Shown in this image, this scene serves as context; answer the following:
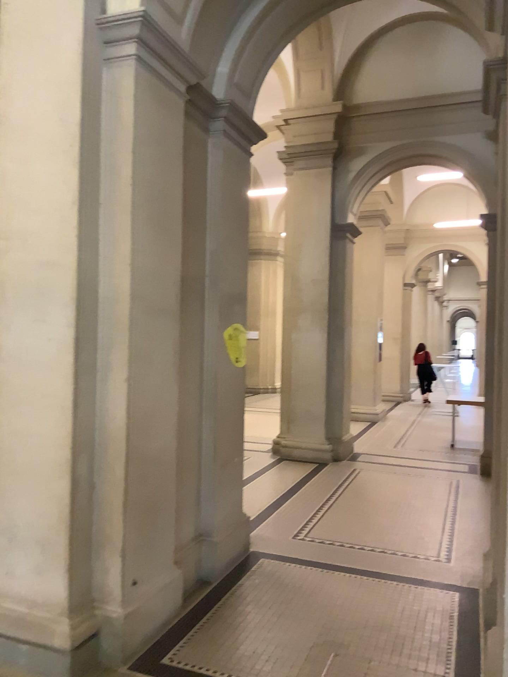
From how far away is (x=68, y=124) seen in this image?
9.07ft

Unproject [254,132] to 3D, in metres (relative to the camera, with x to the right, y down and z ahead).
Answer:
(0.01, -1.49, 4.22)

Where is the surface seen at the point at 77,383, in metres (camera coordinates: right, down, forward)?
(-0.89, 0.26, 2.84)

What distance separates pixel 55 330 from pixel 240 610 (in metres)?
1.98

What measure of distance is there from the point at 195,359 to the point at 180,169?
1.22 metres

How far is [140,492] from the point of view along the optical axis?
2947 millimetres

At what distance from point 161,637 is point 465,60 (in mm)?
4018

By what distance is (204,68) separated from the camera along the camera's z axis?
3676 millimetres

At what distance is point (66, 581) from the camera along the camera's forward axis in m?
2.70

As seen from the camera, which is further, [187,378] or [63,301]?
[187,378]

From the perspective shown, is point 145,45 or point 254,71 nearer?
point 145,45

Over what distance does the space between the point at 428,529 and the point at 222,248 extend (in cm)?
287

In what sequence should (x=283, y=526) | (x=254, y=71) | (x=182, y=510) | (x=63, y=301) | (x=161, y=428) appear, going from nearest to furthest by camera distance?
(x=63, y=301) < (x=161, y=428) < (x=182, y=510) < (x=254, y=71) < (x=283, y=526)

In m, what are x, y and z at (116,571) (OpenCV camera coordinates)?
(-0.68, 1.20, 2.81)

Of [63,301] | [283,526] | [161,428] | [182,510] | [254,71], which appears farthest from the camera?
[283,526]

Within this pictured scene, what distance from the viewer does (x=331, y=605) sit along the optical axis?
11.2 feet

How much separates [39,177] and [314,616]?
2.85 metres

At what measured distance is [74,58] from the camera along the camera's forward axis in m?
2.76

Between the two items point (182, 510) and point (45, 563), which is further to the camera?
point (182, 510)

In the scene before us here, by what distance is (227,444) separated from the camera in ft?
13.2

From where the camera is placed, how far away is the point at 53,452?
2.75m

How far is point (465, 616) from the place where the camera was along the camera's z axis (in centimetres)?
327

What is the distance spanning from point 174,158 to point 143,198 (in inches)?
20.1
